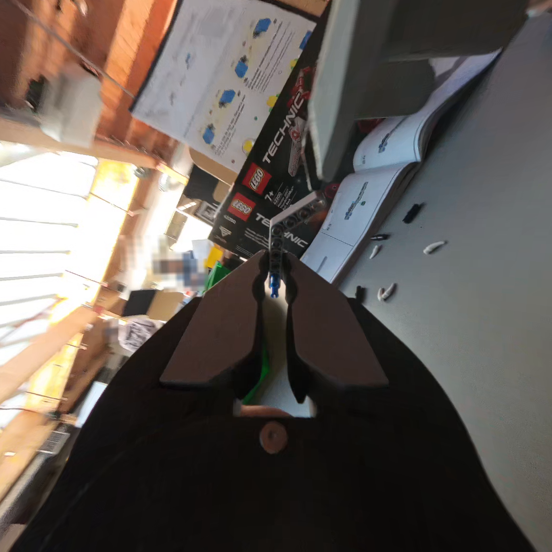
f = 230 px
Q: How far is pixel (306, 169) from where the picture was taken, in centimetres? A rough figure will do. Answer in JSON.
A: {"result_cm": 13}
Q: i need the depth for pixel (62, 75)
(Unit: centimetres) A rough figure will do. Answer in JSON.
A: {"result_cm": 222}
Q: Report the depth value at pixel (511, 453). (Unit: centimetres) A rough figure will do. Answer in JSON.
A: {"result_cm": 9}
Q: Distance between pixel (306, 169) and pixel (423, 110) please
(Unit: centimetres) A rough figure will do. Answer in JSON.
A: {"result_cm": 18}
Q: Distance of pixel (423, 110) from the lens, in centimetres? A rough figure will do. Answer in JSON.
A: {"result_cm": 22}
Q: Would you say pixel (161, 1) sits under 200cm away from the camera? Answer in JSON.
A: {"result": false}
